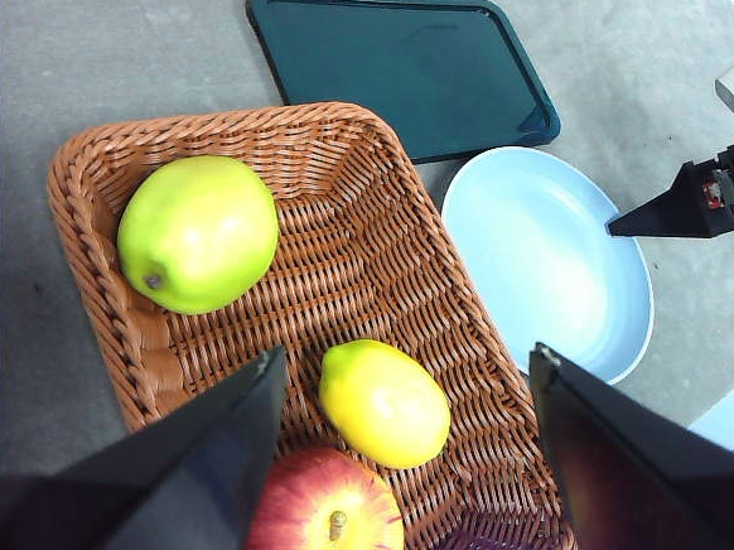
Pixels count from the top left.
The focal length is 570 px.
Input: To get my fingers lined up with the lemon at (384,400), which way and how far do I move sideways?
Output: 1.3 cm left.
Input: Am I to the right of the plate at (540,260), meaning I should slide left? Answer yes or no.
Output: No.
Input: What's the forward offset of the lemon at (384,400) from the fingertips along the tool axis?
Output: 12.5 cm.
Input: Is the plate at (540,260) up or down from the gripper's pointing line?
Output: Down.
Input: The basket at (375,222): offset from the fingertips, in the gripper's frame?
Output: 2.2 cm left; 4.4 cm down; 24.3 cm forward.
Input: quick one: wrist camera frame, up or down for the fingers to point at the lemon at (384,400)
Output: Down.
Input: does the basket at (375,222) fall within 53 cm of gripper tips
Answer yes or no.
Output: Yes.
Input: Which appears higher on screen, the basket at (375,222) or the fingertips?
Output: The basket at (375,222).
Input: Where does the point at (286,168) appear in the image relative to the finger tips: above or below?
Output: Above.
